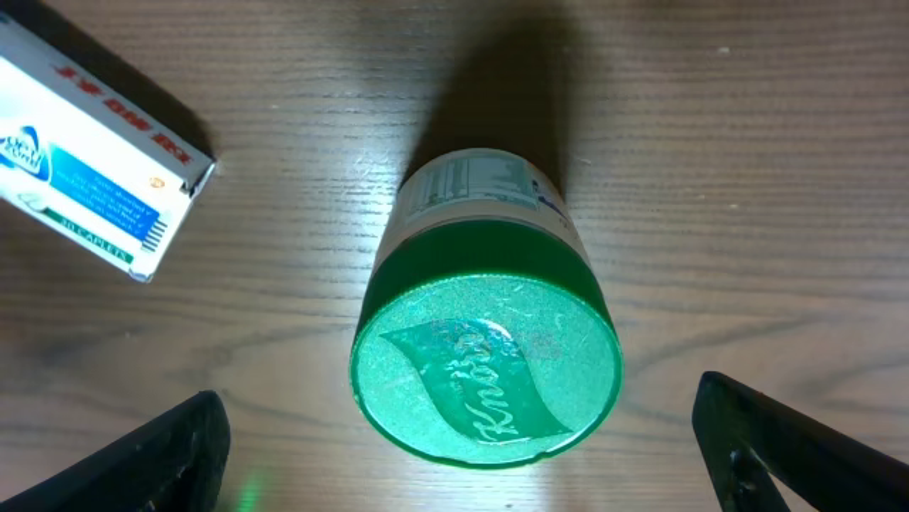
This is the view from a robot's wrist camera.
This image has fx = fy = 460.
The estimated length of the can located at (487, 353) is 9.3 cm.
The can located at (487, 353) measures 6.0 cm across.
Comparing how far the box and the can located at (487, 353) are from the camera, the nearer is the can.
